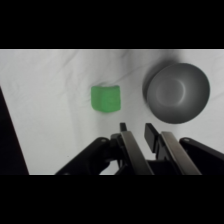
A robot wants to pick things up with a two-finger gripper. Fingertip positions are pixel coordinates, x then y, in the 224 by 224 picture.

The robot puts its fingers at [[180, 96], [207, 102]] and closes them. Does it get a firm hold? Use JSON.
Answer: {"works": true}

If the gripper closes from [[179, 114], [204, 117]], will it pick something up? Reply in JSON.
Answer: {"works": false, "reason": "slips"}

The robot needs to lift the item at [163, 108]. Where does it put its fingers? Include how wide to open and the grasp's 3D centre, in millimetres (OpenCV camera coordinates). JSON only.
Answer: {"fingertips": [[178, 82], [186, 61]], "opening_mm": 62, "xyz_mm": [210, -124, 363]}

